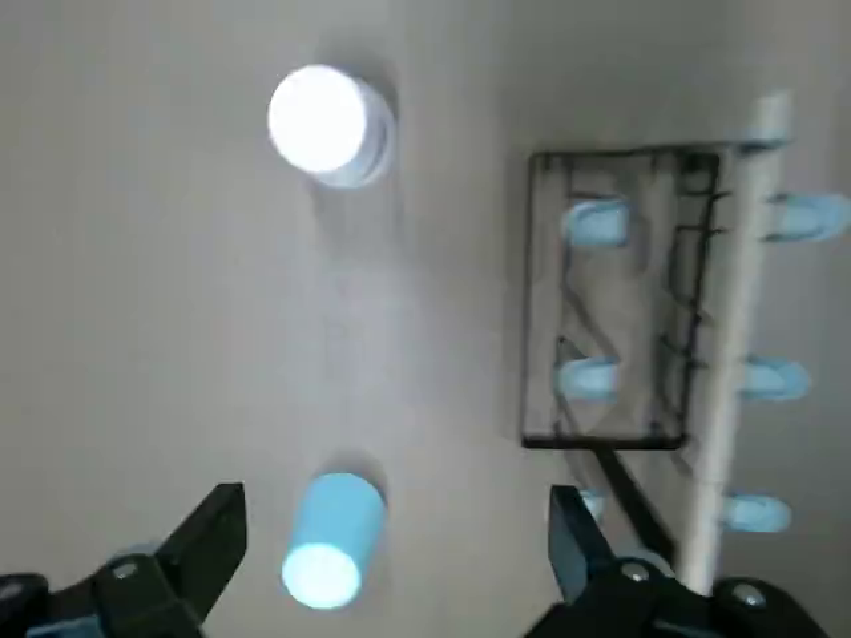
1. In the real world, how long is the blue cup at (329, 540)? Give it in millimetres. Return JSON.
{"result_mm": 104}
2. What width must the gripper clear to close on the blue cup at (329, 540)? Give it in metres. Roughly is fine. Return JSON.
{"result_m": 0.06}
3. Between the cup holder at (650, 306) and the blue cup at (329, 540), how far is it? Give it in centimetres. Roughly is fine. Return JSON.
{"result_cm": 30}
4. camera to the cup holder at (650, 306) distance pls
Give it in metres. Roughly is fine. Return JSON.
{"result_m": 0.39}
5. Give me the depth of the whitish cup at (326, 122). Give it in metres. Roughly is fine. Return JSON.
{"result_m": 0.29}
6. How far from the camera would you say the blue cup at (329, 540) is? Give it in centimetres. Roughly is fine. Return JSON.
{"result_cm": 37}
